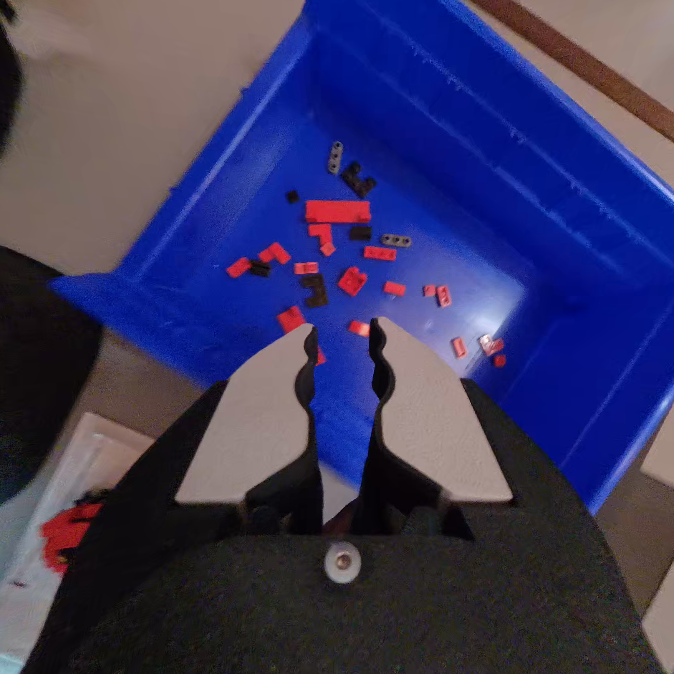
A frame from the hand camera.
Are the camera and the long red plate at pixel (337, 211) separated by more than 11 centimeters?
Yep
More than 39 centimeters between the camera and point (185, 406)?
Nope
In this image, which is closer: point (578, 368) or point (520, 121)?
Point (520, 121)
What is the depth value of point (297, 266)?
24 centimeters
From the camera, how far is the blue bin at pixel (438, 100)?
19 centimeters
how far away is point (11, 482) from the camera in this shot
23 centimeters
